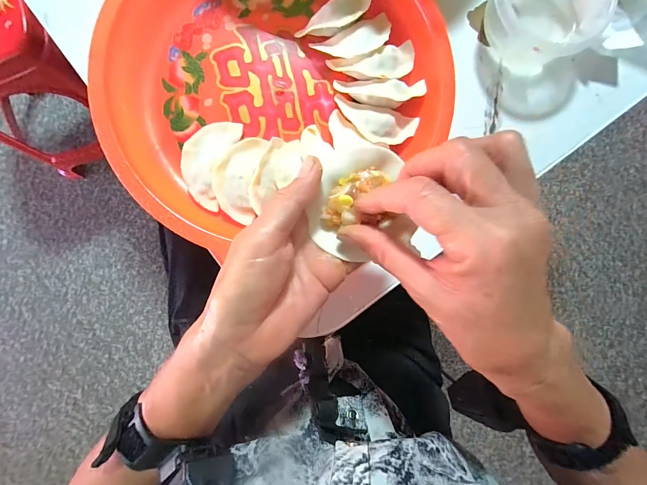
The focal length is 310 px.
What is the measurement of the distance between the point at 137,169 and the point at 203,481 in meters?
0.232

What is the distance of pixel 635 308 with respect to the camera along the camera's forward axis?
0.946m

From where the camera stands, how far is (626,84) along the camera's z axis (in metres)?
0.309

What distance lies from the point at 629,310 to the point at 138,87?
4.335 feet

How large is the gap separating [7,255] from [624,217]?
1837mm

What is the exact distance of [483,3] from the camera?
298 mm

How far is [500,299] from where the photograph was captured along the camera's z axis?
5.62 inches

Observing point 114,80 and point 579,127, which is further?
point 579,127

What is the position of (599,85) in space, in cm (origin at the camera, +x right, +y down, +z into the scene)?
(27.1, -15.4, 30.8)

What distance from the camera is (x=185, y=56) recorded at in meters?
0.283

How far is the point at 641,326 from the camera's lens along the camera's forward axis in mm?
943

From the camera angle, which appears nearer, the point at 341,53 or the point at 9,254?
the point at 341,53

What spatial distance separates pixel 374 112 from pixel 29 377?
1.176 m

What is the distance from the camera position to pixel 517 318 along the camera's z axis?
0.150 meters

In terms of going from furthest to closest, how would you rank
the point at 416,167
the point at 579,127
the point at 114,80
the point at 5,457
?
the point at 5,457 > the point at 579,127 > the point at 114,80 > the point at 416,167

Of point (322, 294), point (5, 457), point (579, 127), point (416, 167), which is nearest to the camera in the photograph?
point (416, 167)

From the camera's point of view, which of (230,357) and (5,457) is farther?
(5,457)

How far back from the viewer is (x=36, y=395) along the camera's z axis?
0.885m

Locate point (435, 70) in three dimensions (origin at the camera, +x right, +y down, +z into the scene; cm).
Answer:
(10.0, -15.3, 27.9)

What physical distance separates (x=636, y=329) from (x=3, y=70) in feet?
5.468

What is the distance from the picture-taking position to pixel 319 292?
201 millimetres

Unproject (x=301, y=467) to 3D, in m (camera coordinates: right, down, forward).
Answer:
(-0.016, 0.168, 0.234)

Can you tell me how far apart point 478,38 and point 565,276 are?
3.094ft
